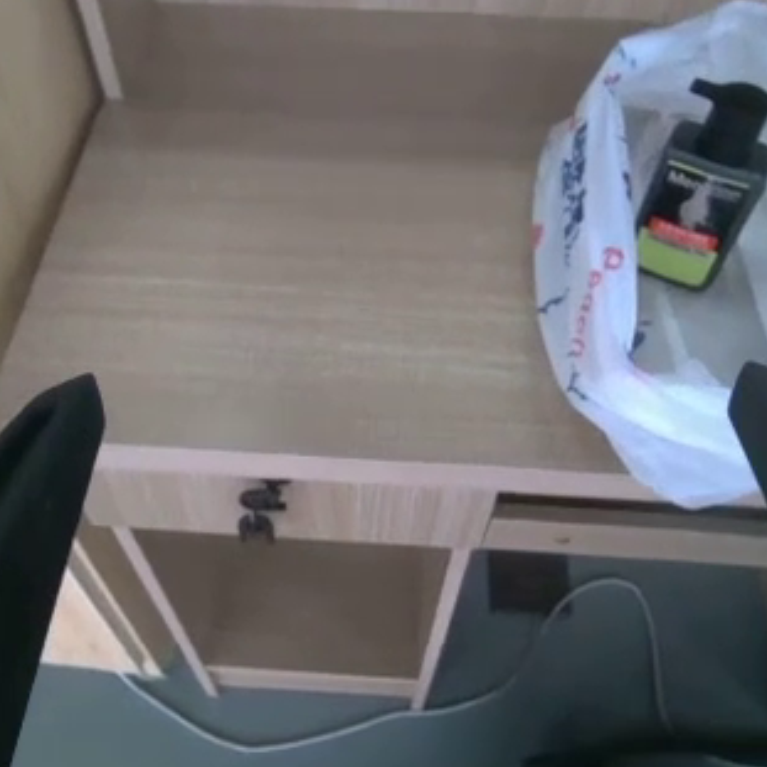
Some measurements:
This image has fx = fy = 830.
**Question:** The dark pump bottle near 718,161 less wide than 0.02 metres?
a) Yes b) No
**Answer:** b) No

